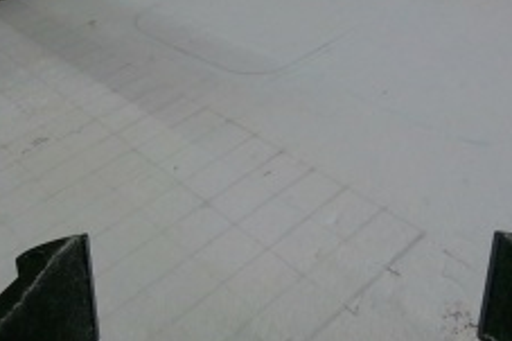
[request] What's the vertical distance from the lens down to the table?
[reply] 5.8 inches
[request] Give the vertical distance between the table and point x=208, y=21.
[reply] 0.0 inches
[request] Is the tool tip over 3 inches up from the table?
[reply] No
